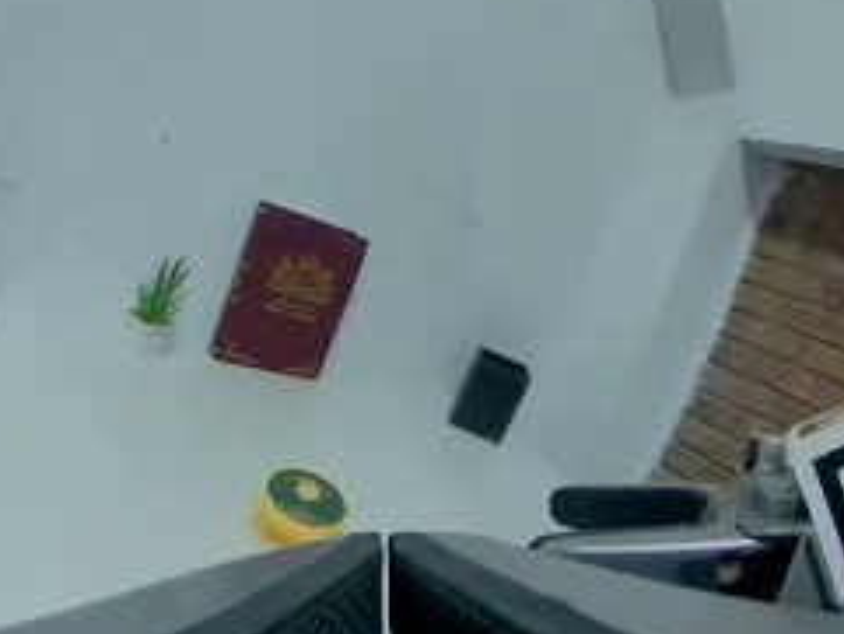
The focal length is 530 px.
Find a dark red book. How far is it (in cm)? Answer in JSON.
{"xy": [288, 285], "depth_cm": 69.9}
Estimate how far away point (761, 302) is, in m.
0.889
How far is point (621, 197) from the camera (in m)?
0.959
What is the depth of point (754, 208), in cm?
91.8
